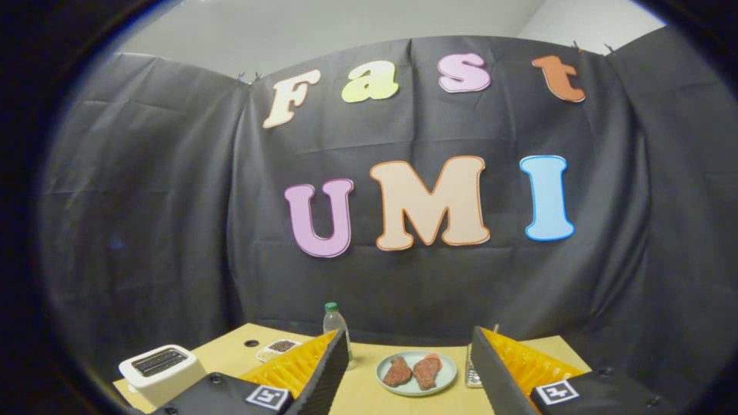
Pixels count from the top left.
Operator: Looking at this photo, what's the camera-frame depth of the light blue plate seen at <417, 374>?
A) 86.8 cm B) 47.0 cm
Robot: B
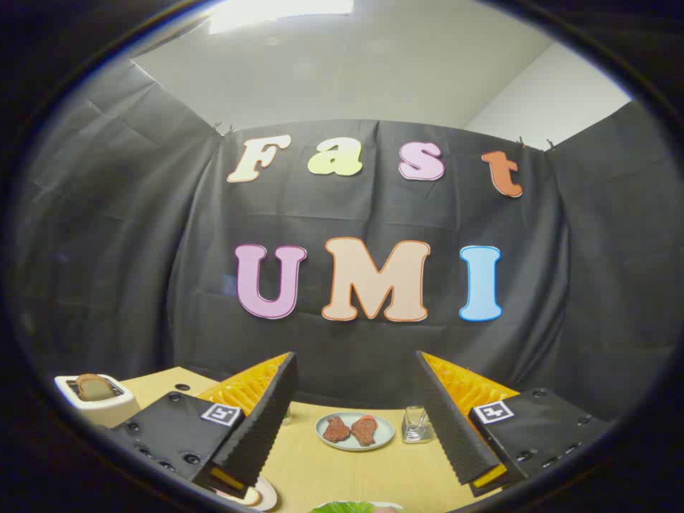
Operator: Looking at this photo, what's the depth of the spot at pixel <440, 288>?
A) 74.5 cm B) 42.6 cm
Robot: A
